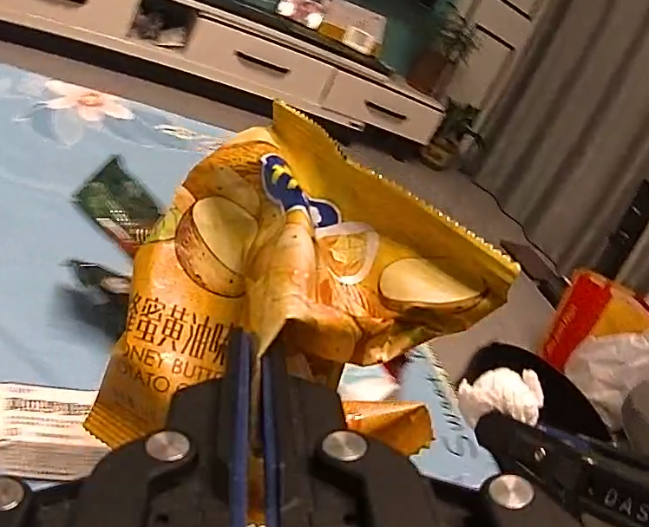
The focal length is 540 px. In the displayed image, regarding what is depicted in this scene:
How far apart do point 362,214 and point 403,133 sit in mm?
2373

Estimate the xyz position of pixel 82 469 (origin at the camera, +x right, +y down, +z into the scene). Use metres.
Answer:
(-0.120, 0.110, 0.241)

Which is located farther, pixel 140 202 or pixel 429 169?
pixel 429 169

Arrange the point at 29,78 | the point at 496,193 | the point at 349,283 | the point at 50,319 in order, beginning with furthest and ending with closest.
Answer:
the point at 496,193 > the point at 29,78 > the point at 50,319 > the point at 349,283

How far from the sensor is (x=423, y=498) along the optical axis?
67mm

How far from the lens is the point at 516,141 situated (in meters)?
2.743

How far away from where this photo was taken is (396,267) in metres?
0.127

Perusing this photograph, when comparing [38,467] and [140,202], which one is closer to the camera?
[38,467]

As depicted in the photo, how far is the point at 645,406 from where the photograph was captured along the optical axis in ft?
2.681

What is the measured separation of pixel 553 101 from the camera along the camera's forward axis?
99.81 inches

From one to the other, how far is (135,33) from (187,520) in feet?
6.645

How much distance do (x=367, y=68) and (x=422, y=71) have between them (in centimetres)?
44.1

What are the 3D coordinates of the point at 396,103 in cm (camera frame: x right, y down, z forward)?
(33.4, -70.3, 229.2)

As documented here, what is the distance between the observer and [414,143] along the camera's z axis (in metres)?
2.500

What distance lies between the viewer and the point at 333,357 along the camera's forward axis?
0.396 ft

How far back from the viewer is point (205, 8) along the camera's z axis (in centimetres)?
175.6

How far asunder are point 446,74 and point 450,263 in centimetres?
264.3
